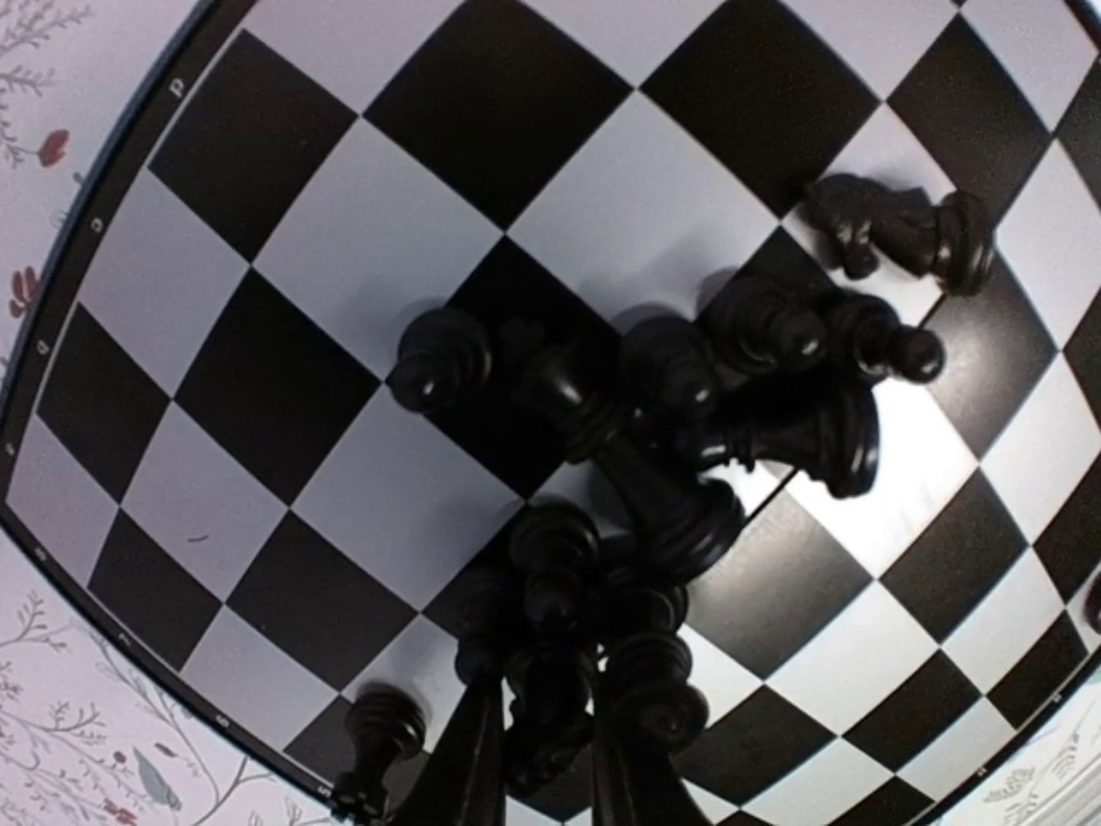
* **the black-and-grey chessboard depth estimate:** 3.4 inches
* **the pawn at (444, 360) breadth:** 0.6 inches
